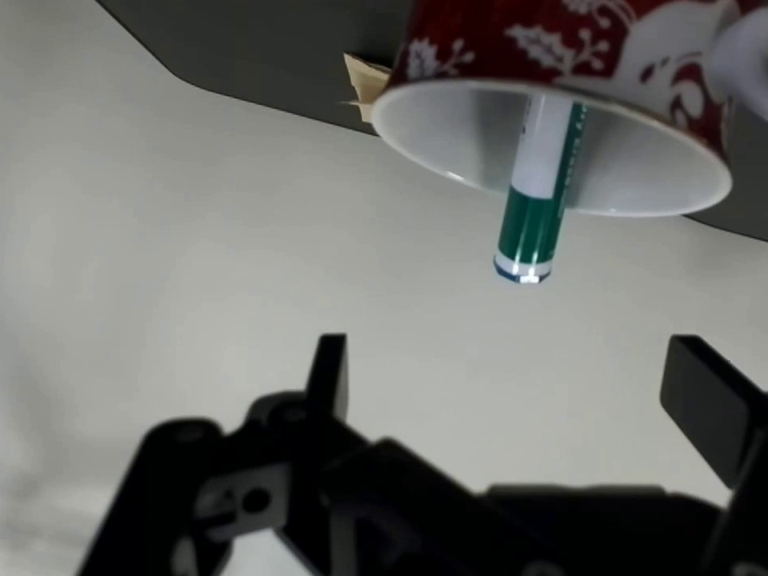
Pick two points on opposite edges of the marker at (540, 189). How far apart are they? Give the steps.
Physical size ≈ 1.7 cm
Edge pixels: (511, 183), (566, 195)
Size in pixels = √((566 - 511)² + (195 - 183)²) = 56 px
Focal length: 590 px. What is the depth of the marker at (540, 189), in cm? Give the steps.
Depth = focal length · physical size / size in pixels = 590 · 1.7 / 56 = 17.9 cm
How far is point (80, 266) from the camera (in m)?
0.67
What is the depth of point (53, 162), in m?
0.67
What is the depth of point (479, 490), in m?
0.62
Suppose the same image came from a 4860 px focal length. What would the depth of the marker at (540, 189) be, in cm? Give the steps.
Depth = focal length · physical size / size in pixels = 4860 · 1.7 / 56 = 147.5 cm
